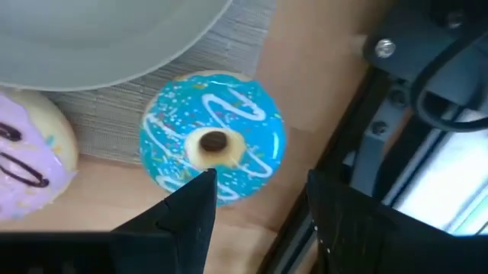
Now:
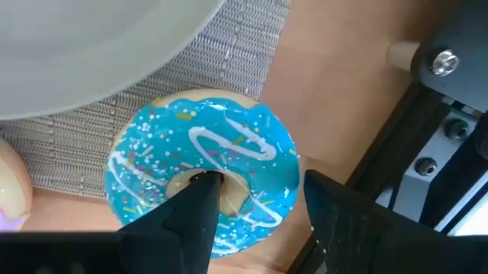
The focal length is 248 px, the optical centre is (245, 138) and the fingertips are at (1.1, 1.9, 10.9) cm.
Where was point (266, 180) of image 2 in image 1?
[258, 136]
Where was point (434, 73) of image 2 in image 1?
[377, 56]
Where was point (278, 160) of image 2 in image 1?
[267, 121]
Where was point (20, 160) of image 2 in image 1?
[71, 127]
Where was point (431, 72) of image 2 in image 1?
[376, 55]
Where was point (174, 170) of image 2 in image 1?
[191, 126]
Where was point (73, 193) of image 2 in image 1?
[110, 158]
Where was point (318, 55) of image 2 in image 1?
[297, 44]
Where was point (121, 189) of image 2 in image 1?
[152, 142]
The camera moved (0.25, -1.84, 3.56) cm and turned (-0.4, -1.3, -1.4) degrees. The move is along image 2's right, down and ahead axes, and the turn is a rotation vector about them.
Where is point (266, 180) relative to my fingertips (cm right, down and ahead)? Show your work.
Same point in image 1: (258, 136)
Lens distortion: small
Without the rotation = (258, 136) rotated by (0.4, 1.3, 1.4) degrees = (264, 135)
Disparity in y = 135 - 180 = -45 px
Pixels from centre = 135 - 138 = -3 px
Depth = (focal length * move down - pixels from centre * move ahead) / disparity = (248 * (-1.84) - (-3) * 3.56) / (-45) = (-456.32 - (-10.68)) / (-45) = -445.64 / (-45) = 9.9 cm
Right of the camera = (x - centre x) * depth / focal length = (266 - 245) * 9.9 / 248 = 0.8 cm
Down from the camera = (y - centre y) * depth / focal length = (180 - 138) * 9.9 / 248 = 1.7 cm
From the fingertips = (right, down, depth) - fingertips = (0.8, 1.7, 9.9) - (1.1, 1.9, 10.9) = (-0.3, -0.2, -1.0) cm
Between the fingers? yes
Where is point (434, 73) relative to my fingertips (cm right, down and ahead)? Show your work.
Same point in image 1: (377, 56)
Lens distortion: small
Without the rotation = (377, 56) rotated by (0.4, 1.3, 1.4) degrees = (387, 56)
Disparity in x = 387 - 434 = -47 px
Pixels from centre = 387 - 245 = 142 px
Depth = (focal length * move right - pixels from centre * move ahead) / disparity = (248 * 0.25 - 142 * 3.56) / (-47) = (62 - 505.52) / (-47) = -443.52 / (-47) = 9.4 cm
Right of the camera = (x - centre x) * depth / focal length = (434 - 245) * 9.4 / 248 = 7.2 cm
Down from the camera = (y - centre y) * depth / focal length = (73 - 138) * 9.4 / 248 = -2.5 cm
From the fingertips = (right, down, depth) - fingertips = (7.2, -2.5, 9.4) - (1.1, 1.9, 10.9) = (6.1, -4.4, -1.5) cm
Between the fingers? no
